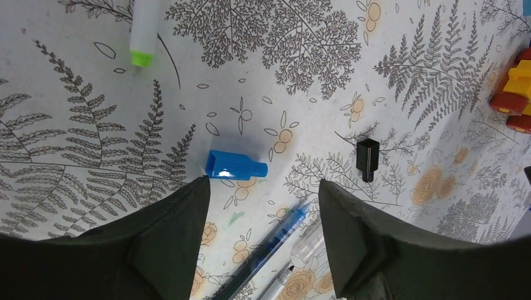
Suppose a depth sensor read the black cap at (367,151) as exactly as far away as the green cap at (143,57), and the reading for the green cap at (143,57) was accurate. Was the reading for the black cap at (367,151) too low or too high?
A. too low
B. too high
A. too low
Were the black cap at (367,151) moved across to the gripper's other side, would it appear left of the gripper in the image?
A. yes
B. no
A. yes
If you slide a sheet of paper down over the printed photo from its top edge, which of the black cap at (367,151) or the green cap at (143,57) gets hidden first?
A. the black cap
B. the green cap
B. the green cap
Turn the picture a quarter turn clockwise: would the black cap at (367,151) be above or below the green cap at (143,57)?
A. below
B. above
A. below
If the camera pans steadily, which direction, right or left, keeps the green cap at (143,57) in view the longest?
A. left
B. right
A. left
